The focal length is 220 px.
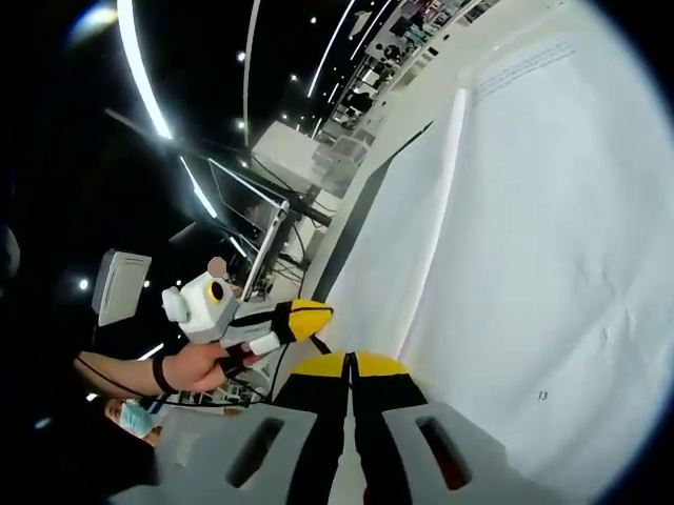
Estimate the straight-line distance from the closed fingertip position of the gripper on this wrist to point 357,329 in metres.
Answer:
0.043

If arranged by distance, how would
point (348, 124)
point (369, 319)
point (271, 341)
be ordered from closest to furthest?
point (369, 319), point (271, 341), point (348, 124)

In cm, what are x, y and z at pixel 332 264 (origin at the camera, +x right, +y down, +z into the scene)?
(-2.2, 1.2, 36.2)

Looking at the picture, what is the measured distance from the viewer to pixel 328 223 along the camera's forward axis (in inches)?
28.37

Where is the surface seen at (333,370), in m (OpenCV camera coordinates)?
(-0.005, 0.048, 0.086)

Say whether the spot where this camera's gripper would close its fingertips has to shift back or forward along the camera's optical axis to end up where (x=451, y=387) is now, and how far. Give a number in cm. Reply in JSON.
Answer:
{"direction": "back", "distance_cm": 5.8}

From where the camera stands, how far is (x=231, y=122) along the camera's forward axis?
3.044m

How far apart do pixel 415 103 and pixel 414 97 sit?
0.331 feet

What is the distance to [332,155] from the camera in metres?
3.444

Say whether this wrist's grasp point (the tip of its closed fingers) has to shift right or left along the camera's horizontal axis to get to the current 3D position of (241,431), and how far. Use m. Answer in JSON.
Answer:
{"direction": "left", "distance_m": 0.033}

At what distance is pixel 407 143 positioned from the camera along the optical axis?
1.021 ft

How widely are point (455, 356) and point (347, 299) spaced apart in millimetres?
156

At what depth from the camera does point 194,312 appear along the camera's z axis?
0.638 ft

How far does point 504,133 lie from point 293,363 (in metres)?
0.356

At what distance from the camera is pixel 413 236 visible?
6.24 inches

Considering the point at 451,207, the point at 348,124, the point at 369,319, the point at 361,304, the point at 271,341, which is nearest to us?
the point at 451,207

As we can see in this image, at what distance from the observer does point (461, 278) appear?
0.093 m

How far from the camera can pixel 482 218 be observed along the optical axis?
0.313ft

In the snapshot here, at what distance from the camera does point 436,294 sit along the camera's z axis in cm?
10.5

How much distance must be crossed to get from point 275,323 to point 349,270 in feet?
0.347

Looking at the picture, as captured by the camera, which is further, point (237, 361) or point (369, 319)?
point (237, 361)

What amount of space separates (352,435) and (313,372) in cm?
7.2

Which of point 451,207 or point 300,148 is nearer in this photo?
point 451,207

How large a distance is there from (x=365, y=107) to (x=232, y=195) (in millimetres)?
4533

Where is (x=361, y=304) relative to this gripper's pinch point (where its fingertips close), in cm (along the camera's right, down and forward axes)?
(1.0, -2.2, 5.9)

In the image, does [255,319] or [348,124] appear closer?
[255,319]

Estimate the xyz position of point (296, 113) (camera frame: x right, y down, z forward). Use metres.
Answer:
(-1.147, -3.376, 4.325)
